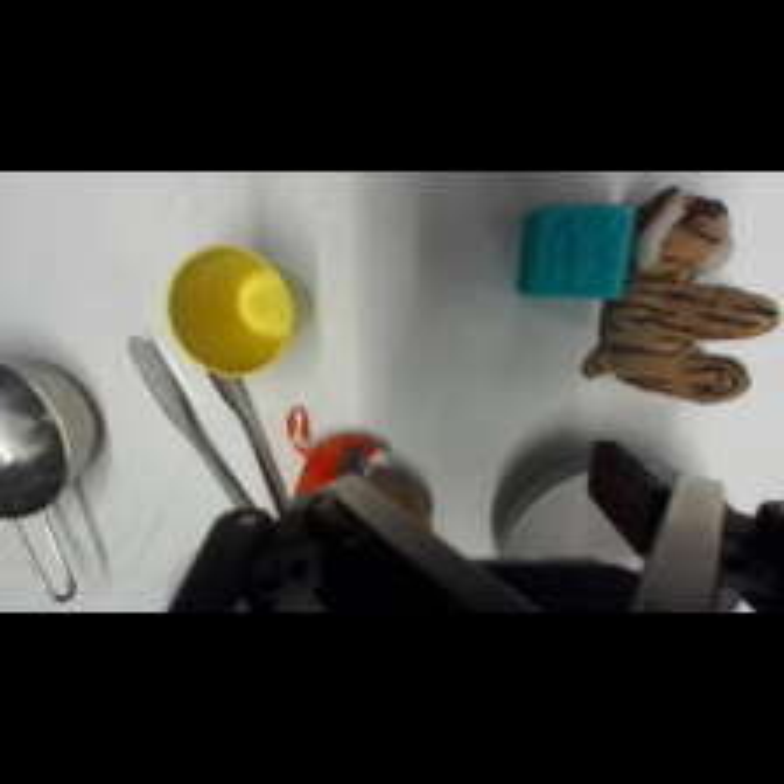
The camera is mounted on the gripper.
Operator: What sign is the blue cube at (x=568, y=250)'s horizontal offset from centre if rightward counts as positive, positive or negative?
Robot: Positive
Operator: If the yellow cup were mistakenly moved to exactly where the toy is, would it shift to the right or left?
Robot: Right
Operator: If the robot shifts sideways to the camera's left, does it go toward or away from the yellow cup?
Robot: Toward
